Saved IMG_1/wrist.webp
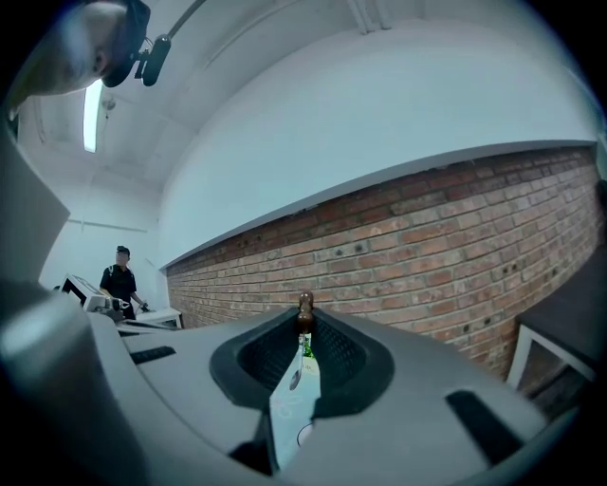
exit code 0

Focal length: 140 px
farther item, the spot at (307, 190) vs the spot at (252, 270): the spot at (252, 270)
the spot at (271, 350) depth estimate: 2.6 inches
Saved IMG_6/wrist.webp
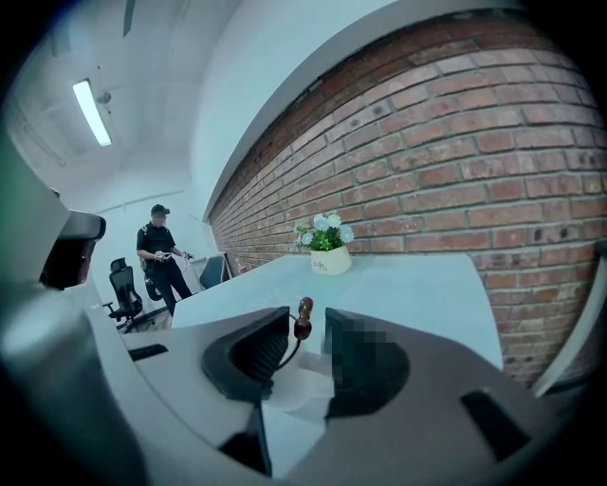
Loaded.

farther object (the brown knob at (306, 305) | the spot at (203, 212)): the spot at (203, 212)
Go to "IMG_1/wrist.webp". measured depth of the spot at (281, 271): 28.3 inches
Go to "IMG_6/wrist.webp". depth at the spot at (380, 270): 13.8 inches
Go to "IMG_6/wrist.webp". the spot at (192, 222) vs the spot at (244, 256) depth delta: 39.6 inches
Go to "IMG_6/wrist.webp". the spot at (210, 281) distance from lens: 39.3 inches
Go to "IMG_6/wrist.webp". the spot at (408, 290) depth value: 9.3 inches
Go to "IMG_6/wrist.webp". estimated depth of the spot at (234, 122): 24.2 inches
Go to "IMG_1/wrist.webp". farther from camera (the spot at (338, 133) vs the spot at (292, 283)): the spot at (292, 283)
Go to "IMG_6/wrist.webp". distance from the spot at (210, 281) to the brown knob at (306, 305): 47.1 inches
